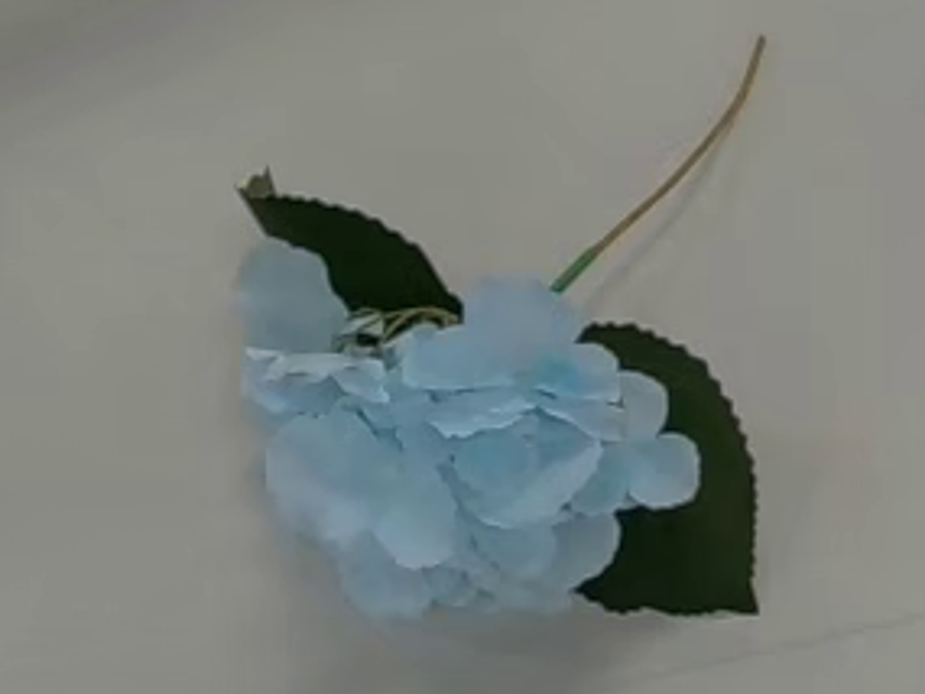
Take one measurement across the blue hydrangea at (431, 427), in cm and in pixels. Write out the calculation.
Actual size ≈ 12.1 cm
Endpoints: (272, 433), (665, 419)
Size in pixels = √((665 − 272)² + (433 − 419)²) = 393 px
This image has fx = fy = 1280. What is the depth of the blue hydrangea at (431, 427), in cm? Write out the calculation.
Depth = focal length × actual size ÷ size in pixels = 1280 × 12.1 ÷ 393 = 39.4 cm
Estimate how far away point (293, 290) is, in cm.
42.7
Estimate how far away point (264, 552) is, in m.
0.448
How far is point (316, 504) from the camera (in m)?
0.393
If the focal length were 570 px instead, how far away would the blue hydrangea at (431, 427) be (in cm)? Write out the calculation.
Depth = focal length × actual size ÷ size in pixels = 570 × 12.1 ÷ 393 = 17.5 cm
